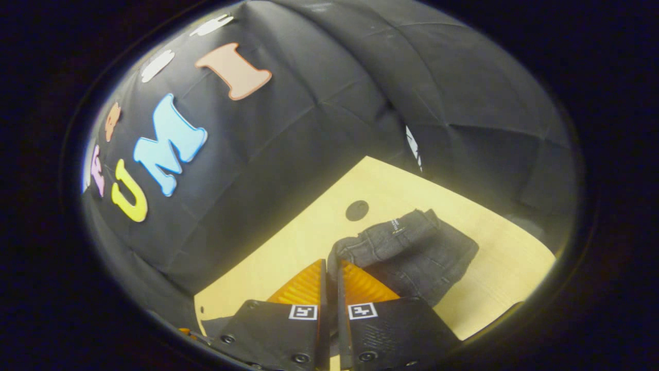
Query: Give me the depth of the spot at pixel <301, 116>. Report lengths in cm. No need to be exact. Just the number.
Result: 47
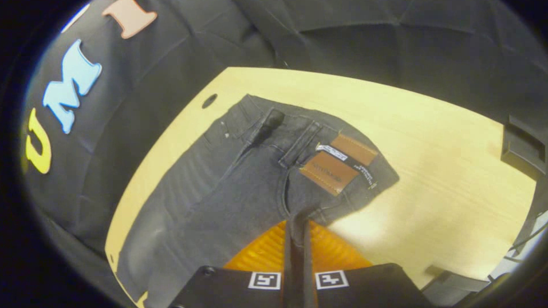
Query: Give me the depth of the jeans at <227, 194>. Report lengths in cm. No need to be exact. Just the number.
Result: 22
